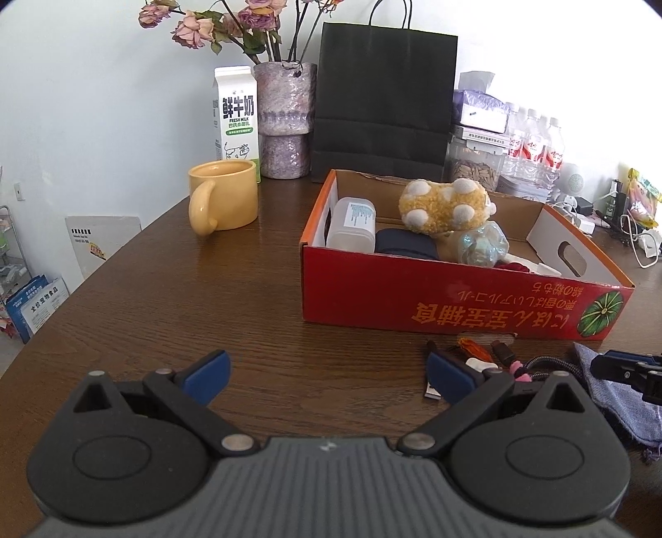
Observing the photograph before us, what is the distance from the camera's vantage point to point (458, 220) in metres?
0.295

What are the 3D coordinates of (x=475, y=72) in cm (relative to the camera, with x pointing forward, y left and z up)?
(46.0, -28.7, 40.1)

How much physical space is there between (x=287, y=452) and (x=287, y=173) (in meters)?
0.595

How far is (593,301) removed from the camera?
0.204 m

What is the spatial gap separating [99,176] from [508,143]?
43.06 inches

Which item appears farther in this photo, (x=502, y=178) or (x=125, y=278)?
(x=502, y=178)

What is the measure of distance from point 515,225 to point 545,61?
48.1 cm

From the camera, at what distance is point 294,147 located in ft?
1.870

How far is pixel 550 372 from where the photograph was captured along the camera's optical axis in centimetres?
20.2

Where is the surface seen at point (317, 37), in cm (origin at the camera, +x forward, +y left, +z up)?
(50.6, 2.3, 50.0)

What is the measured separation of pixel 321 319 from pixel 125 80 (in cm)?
86.2

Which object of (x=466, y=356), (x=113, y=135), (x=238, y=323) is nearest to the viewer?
(x=466, y=356)

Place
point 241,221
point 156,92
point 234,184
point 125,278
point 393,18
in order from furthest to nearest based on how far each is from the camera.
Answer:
point 156,92 > point 393,18 > point 241,221 > point 234,184 > point 125,278

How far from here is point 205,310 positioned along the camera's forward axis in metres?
0.257

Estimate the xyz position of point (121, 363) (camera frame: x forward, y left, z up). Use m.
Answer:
(0.196, 0.163, -0.068)

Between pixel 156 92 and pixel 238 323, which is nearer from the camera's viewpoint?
pixel 238 323

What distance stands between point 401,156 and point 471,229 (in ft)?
0.980

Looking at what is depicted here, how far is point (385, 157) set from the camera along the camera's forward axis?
54.7 cm

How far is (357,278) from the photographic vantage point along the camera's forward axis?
0.715ft

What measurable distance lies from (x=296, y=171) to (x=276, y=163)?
43 millimetres

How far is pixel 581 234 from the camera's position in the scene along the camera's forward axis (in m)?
0.289

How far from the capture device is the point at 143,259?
32.4 centimetres

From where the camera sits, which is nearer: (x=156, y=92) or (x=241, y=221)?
(x=241, y=221)
